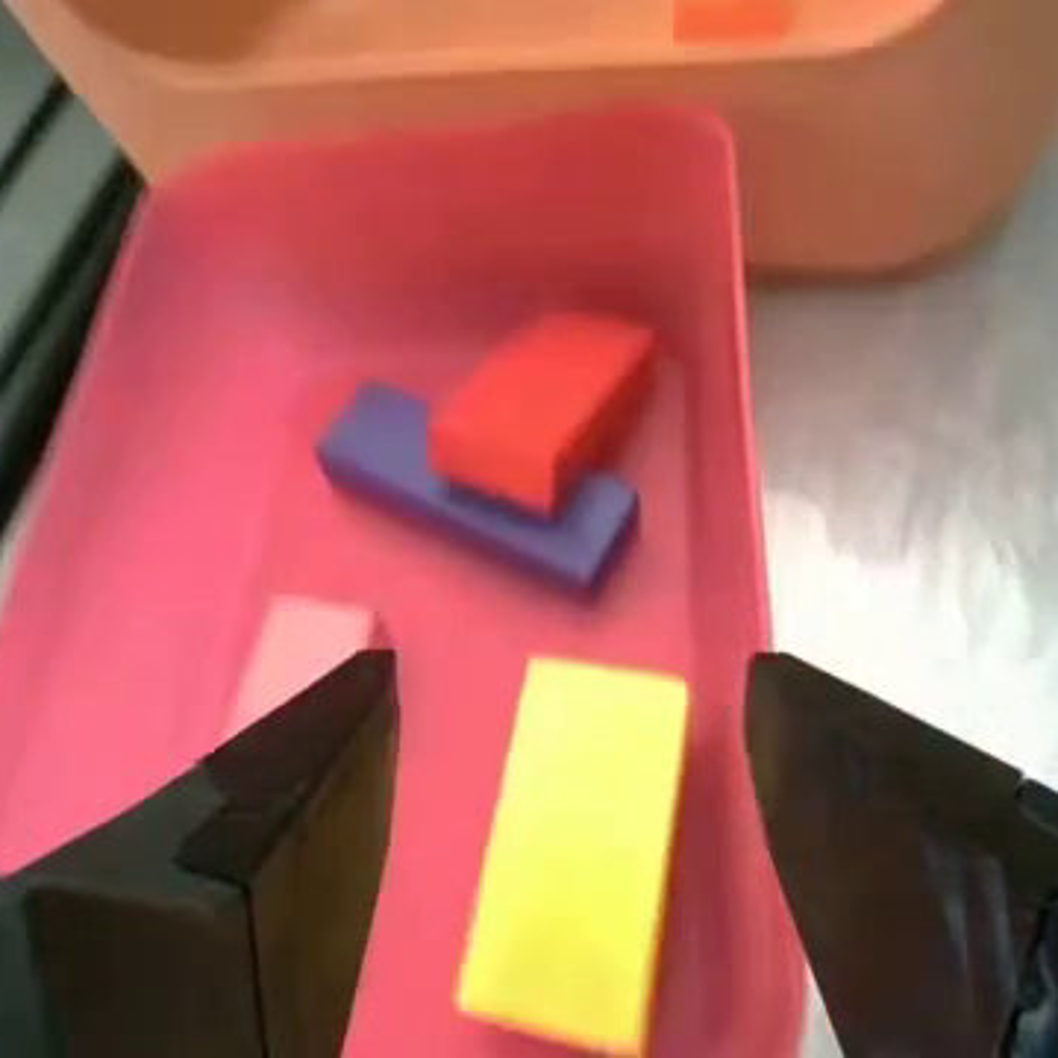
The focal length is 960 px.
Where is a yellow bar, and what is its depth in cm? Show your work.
Pixel: (571, 894)
Endpoints: (489, 839), (666, 868)
Size in the image = sqrt((666 - 489)^2 + (868 - 839)^2) = 179 px
True size: about 2.9 cm
Distance = focal length * true size / size in the image = 960 * 2.9 / 179 = 15.6 cm
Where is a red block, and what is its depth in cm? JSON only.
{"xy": [524, 427], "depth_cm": 20.1}
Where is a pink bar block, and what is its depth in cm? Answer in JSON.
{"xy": [315, 630], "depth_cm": 20.0}
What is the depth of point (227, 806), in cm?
7.0
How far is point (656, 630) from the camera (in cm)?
20.4
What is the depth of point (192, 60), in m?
0.300
